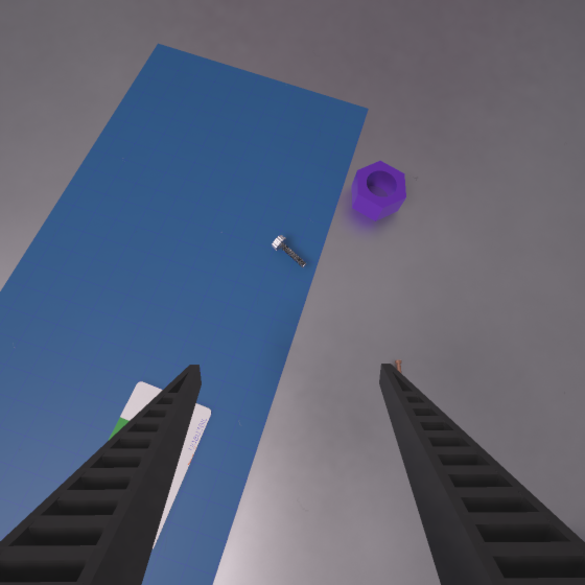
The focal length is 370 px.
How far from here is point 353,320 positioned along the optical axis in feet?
0.895

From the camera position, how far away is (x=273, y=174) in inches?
12.11

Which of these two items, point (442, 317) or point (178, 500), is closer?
point (178, 500)

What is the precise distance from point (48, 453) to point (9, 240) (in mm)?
157

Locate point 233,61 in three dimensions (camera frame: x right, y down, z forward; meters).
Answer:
(-0.056, -0.218, 0.346)

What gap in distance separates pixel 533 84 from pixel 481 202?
0.159 meters

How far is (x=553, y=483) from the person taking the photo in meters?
0.246

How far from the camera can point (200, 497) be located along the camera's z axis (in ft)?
0.748

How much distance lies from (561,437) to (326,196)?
0.246 meters

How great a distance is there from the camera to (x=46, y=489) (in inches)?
8.79

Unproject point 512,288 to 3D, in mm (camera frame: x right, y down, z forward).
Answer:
(174, -3, 291)

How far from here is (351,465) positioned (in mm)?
241

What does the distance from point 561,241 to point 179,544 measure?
1.190ft

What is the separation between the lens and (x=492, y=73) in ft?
1.199

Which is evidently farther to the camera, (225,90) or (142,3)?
(142,3)

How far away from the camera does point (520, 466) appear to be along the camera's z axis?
0.248 meters

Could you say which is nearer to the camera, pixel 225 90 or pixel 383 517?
pixel 383 517
